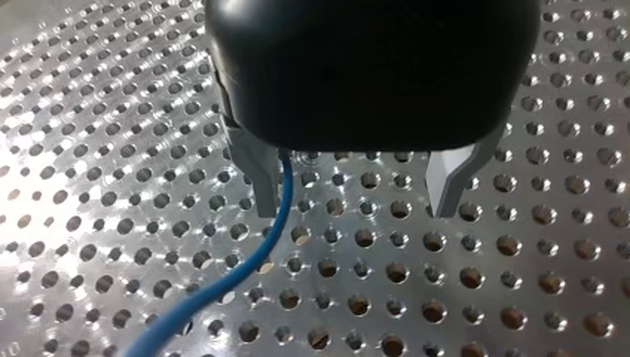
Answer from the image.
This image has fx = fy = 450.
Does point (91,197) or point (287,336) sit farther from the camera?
point (91,197)
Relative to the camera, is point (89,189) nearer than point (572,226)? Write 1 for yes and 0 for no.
0
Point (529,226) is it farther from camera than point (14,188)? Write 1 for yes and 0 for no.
0
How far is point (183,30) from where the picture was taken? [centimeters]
27.8
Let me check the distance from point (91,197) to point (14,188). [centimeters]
4.8
